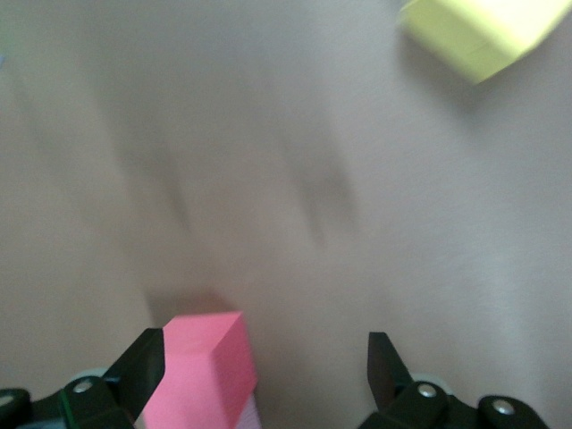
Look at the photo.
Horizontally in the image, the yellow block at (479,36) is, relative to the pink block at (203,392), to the right.
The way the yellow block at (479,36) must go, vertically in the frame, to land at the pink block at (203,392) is down.
